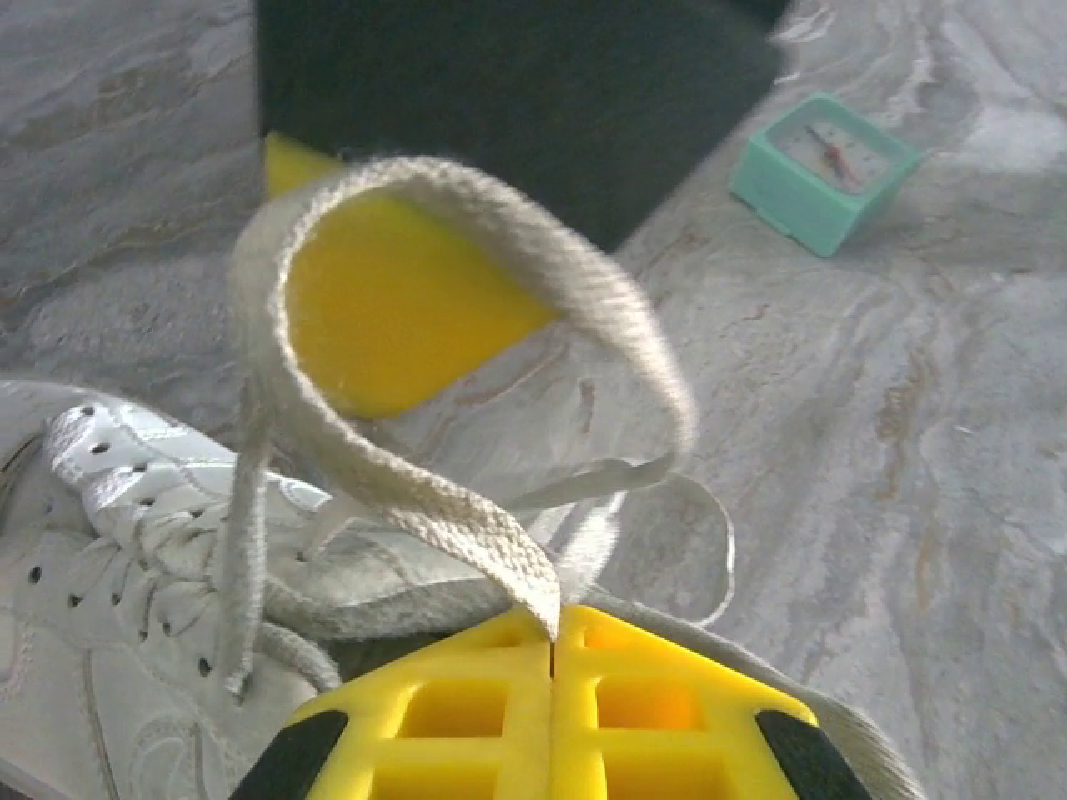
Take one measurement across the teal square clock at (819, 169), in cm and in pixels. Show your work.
Actual size ≈ 6.7 cm
Opposite edges: (774, 227), (862, 116)
Apparent size = √((862 - 774)² + (227 - 116)²) = 142 px
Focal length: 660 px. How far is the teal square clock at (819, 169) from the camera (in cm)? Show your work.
Depth = focal length · actual size / apparent size = 660 · 6.7 / 142 = 31.1 cm
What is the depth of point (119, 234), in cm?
28.5
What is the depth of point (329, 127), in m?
0.060
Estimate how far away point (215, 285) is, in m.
0.273
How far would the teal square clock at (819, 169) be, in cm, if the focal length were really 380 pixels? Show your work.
Depth = focal length · actual size / apparent size = 380 · 6.7 / 142 = 17.9 cm
